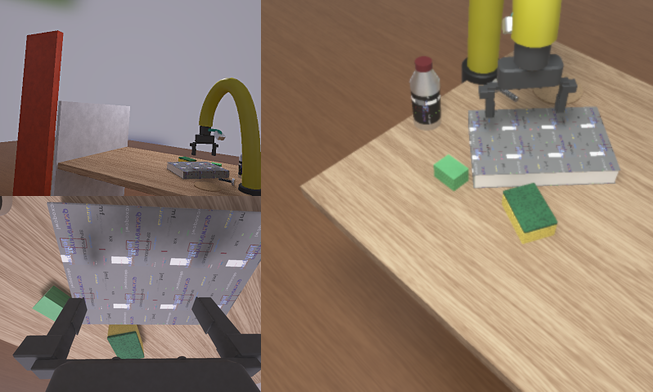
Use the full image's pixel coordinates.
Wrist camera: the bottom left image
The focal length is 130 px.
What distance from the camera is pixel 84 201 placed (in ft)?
0.49

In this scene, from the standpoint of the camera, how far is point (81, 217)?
0.13m

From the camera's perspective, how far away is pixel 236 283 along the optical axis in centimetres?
18.1

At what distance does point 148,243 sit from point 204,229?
0.201 ft

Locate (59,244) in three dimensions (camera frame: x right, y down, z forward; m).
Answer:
(-0.079, -0.054, 0.144)

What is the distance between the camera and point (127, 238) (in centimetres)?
14.3

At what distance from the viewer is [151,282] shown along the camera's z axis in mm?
175

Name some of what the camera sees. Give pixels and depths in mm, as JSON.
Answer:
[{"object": "sponge", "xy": [126, 341], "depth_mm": 245}, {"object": "block", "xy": [51, 303], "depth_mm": 196}, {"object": "book", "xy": [154, 259], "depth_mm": 157}]

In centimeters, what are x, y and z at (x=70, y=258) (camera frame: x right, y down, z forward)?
(-7.1, -4.2, 15.3)

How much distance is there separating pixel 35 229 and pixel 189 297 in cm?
22.6

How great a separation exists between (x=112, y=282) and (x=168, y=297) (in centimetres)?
8.3

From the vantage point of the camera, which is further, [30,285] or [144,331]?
[144,331]

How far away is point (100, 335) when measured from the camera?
0.29 m

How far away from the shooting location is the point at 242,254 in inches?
6.16

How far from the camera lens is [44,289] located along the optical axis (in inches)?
8.50

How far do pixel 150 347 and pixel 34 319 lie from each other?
0.26m

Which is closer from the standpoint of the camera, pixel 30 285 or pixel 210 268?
pixel 210 268

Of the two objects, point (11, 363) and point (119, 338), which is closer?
point (119, 338)
